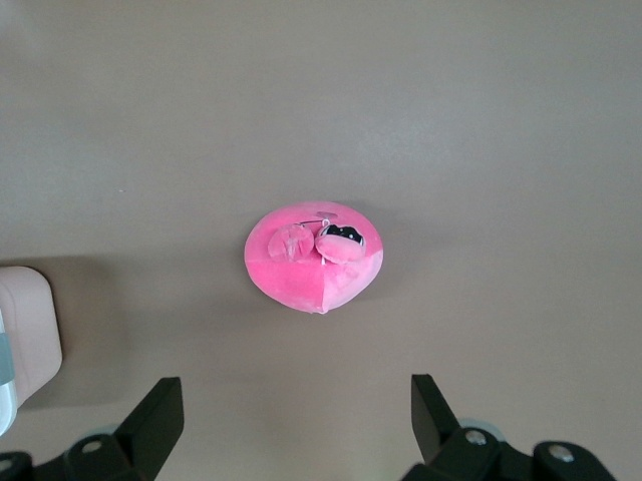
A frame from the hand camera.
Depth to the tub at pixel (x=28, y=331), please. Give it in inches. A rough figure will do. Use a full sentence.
The camera sees the tub at pixel (x=28, y=331) at a depth of 21 in.

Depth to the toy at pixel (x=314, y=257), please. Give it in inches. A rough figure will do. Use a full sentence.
The camera sees the toy at pixel (x=314, y=257) at a depth of 18 in.

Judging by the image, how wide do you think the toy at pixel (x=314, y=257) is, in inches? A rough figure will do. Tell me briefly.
The toy at pixel (x=314, y=257) has a width of 6 in.

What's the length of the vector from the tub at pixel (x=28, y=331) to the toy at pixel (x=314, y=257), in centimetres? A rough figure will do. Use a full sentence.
As the crow flies, the tub at pixel (x=28, y=331) to the toy at pixel (x=314, y=257) is 43 cm.

